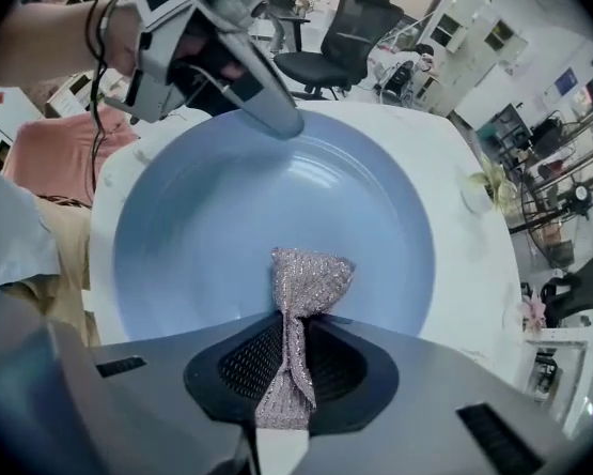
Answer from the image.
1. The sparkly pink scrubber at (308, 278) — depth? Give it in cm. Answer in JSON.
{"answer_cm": 11.2}
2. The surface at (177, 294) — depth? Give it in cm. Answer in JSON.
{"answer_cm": 11.1}
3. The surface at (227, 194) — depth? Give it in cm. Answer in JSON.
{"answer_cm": 13.8}
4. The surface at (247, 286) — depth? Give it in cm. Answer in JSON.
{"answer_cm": 12.4}
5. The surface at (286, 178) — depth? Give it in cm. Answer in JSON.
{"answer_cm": 14.8}
